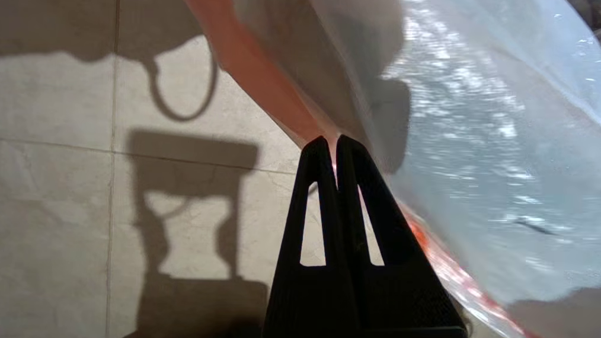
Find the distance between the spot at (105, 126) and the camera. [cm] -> 41.4 centimetres.
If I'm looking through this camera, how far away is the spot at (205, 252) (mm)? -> 523 millimetres.
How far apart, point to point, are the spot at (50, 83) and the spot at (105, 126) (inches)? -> 2.6 inches.
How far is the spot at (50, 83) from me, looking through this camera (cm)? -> 38.2 centimetres.
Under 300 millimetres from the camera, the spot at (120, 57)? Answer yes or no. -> No.
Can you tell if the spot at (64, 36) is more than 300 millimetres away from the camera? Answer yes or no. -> Yes.
